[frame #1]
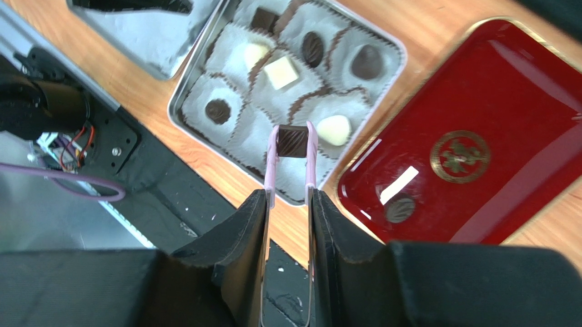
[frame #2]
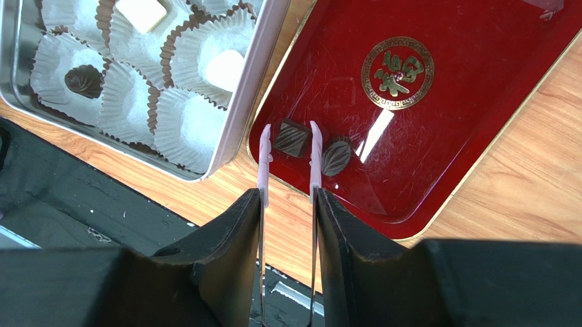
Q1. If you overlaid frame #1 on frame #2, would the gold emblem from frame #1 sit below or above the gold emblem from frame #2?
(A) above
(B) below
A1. (B) below

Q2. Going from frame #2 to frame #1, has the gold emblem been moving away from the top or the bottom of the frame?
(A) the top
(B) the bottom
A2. (A) the top

